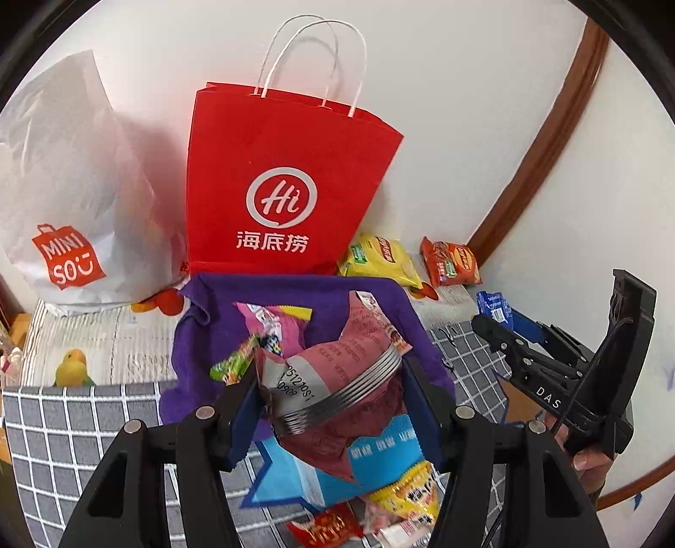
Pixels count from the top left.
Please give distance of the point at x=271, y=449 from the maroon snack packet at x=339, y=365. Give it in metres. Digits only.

0.206

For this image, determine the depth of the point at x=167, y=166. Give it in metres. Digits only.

0.291

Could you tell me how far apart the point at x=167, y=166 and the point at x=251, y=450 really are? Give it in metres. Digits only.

0.377

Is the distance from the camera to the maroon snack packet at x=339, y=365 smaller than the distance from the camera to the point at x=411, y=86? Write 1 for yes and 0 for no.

1

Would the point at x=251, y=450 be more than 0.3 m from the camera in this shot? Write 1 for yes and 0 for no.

0

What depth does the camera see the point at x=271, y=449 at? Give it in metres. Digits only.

0.223

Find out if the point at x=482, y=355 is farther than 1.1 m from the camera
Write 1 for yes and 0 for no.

0

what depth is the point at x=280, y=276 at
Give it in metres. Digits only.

0.370

